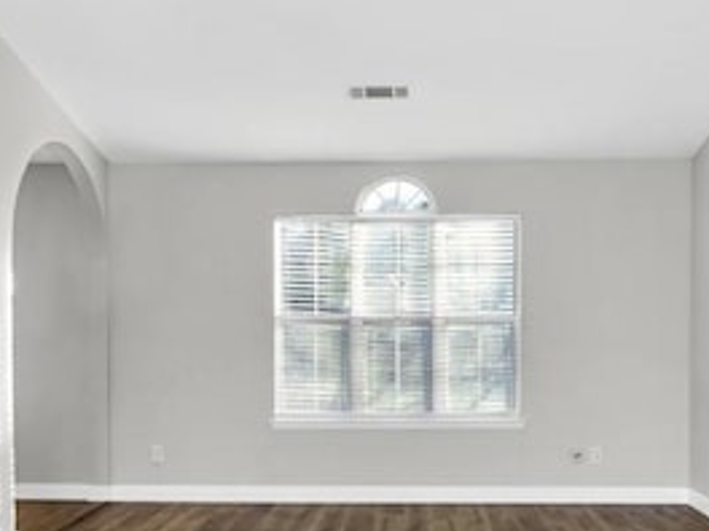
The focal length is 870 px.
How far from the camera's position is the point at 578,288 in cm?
619

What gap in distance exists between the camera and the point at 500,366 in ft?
20.5

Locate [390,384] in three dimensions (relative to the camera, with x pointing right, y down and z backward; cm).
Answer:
(27, 88, -629)

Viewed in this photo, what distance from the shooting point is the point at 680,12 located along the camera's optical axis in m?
4.43

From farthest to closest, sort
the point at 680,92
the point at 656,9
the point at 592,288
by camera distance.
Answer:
1. the point at 592,288
2. the point at 680,92
3. the point at 656,9

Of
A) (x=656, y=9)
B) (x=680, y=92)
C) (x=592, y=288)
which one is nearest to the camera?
(x=656, y=9)

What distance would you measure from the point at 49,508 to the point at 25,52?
10.0 ft

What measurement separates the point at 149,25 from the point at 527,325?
3.21 metres

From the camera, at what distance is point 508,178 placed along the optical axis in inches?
250

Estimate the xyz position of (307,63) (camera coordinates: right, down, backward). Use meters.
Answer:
(-0.25, -1.09, -4.96)

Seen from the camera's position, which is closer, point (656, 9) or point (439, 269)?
point (656, 9)

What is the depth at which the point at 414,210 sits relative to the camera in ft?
21.0

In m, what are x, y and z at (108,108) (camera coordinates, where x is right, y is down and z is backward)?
(-1.50, -0.94, -5.56)

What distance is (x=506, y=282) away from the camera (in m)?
6.30

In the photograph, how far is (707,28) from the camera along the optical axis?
454cm

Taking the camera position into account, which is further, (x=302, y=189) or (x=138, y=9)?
(x=302, y=189)

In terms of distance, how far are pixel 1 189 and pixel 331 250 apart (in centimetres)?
244

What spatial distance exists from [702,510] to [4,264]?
4.53 m

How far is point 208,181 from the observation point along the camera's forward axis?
6451 mm

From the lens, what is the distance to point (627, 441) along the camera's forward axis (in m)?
6.04

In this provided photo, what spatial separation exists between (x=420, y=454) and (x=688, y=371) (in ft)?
6.51

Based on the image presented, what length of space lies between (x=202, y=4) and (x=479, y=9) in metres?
1.35

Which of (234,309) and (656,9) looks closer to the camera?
(656,9)
